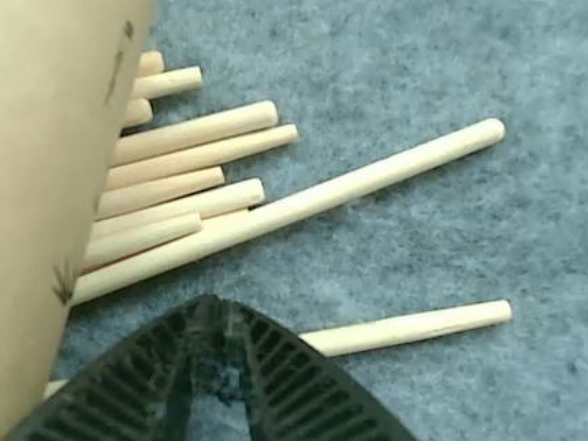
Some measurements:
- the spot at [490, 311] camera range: 13.4 cm.
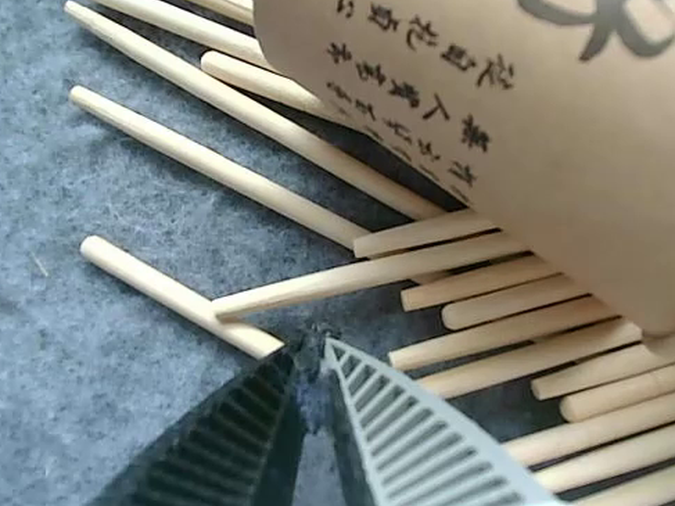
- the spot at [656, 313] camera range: 8.9 cm.
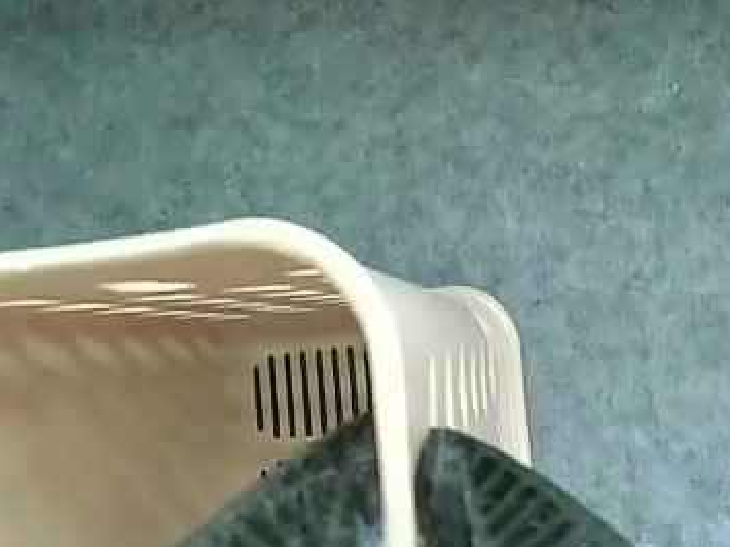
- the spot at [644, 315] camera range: 26.8 cm.
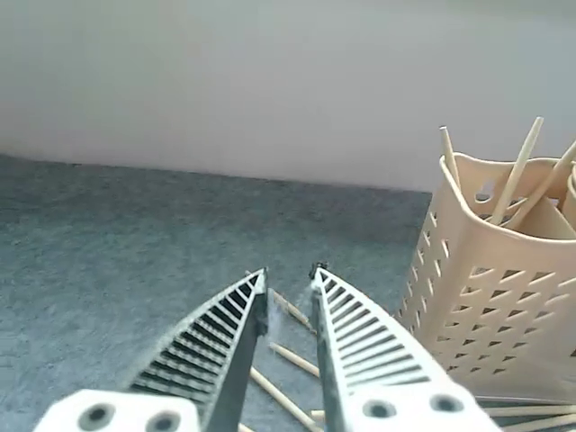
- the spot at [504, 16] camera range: 37.5 cm.
